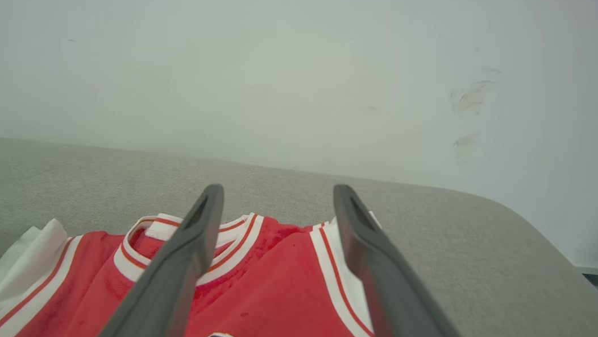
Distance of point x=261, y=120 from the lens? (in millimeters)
~607mm

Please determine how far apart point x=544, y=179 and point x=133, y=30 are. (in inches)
~36.6in

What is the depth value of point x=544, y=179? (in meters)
~0.623m

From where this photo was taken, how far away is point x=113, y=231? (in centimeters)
~26.4cm

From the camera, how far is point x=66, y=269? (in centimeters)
~21.1cm

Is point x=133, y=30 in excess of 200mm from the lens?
Yes

